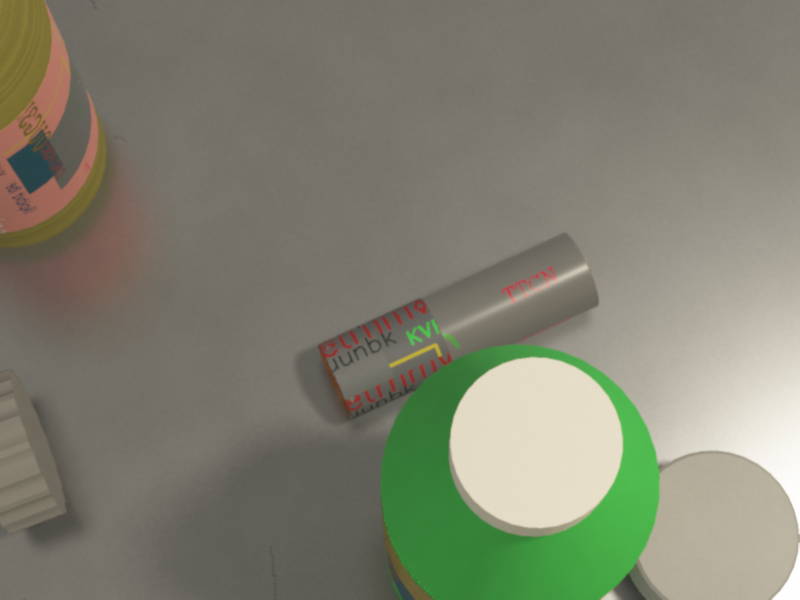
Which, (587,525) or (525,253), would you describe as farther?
(525,253)

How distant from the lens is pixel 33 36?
1.383 ft

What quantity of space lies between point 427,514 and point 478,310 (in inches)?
4.90

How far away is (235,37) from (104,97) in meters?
0.039

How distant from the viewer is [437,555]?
0.372 meters

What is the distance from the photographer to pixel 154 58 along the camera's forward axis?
52.4 cm

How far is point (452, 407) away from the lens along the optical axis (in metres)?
0.367

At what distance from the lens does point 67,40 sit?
52.6 cm

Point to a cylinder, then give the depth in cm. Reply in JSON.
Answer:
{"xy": [718, 532], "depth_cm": 47.4}

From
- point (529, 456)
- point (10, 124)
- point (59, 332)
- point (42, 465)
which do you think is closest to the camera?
point (529, 456)

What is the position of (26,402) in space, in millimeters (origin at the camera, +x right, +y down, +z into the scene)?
(-93, 26, 486)

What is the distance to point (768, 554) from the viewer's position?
47.3cm

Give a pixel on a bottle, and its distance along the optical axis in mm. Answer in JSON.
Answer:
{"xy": [517, 481], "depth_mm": 337}

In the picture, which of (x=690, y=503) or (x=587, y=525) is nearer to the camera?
(x=587, y=525)

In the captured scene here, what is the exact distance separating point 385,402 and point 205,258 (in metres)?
0.064

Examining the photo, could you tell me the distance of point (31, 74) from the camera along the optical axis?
0.426 meters

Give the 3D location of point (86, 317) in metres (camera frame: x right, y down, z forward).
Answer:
(-0.082, 0.005, 0.508)

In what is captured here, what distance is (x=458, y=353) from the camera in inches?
19.19

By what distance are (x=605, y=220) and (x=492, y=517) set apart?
7.43 inches
